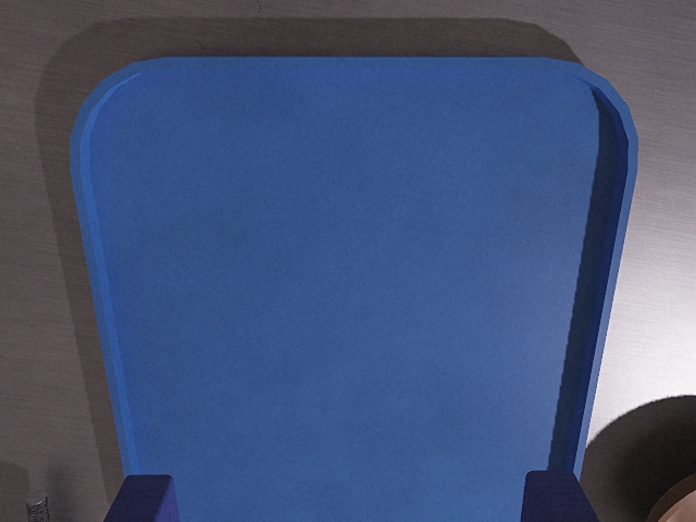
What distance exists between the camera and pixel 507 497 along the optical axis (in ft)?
0.801

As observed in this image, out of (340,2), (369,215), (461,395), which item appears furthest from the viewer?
(461,395)

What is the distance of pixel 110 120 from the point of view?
0.185 metres

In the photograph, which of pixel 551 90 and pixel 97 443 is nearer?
pixel 551 90

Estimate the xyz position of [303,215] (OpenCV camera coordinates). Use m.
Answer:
(-0.015, -0.016, 0.197)

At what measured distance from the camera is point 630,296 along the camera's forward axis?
0.701 ft

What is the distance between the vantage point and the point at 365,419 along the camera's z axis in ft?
0.750

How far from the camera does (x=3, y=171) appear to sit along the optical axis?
0.193m

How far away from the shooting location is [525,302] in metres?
0.211

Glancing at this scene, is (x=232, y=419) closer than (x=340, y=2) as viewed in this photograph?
No

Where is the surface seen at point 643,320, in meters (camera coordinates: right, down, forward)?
(0.112, 0.023, 0.217)

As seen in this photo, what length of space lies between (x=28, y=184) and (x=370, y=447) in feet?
0.527

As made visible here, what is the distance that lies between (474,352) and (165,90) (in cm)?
14.3

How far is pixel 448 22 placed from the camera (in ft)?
0.585

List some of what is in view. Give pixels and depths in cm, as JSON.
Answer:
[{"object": "tray", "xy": [352, 276], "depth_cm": 20.6}]

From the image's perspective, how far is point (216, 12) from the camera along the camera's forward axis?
176mm

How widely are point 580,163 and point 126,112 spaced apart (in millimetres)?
150

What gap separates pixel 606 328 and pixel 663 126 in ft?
0.237
